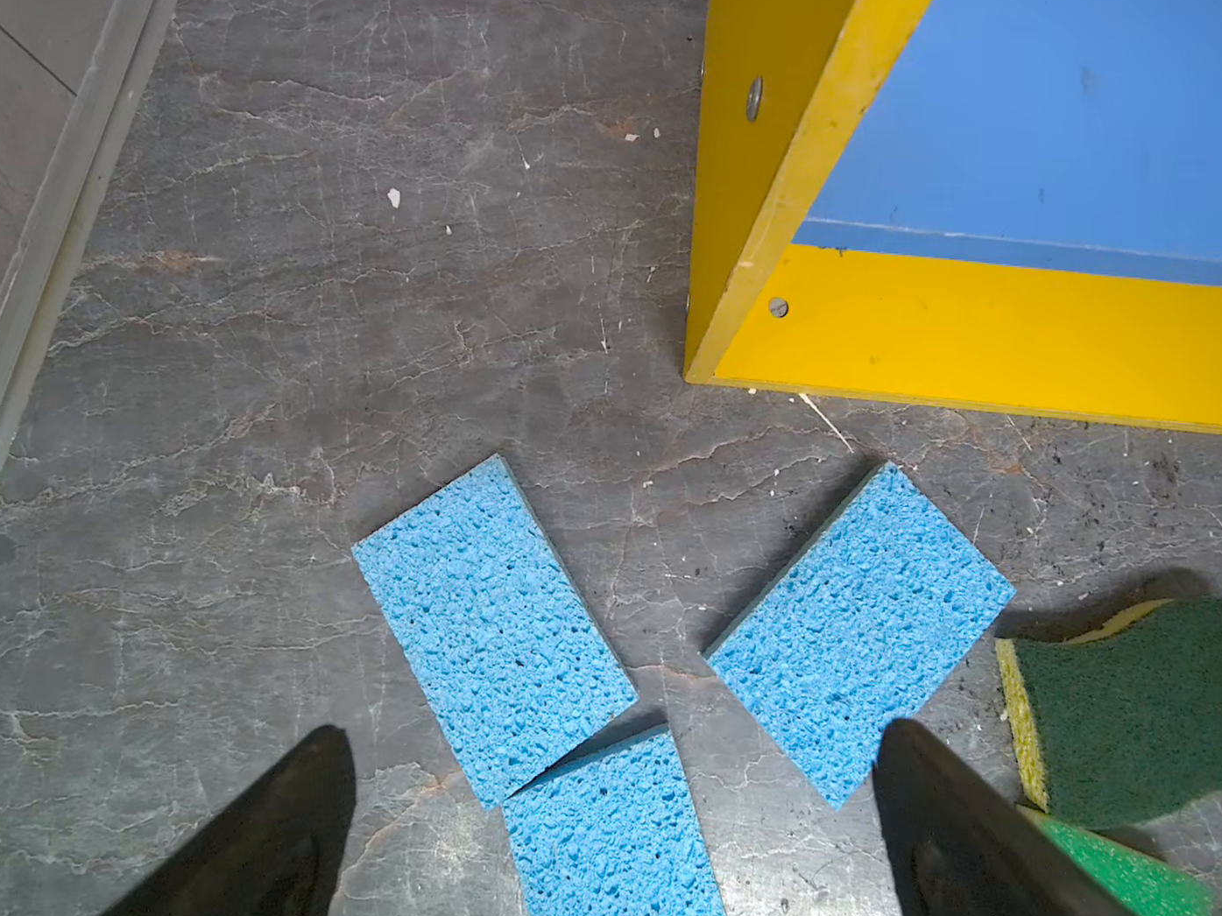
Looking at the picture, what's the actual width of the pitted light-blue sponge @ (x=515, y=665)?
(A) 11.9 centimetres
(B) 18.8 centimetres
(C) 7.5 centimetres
C
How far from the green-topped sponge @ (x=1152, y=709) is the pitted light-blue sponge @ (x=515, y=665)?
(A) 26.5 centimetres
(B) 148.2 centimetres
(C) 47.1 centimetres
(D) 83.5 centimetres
A
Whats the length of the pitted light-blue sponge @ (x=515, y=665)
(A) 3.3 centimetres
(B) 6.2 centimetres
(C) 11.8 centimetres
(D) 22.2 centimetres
C
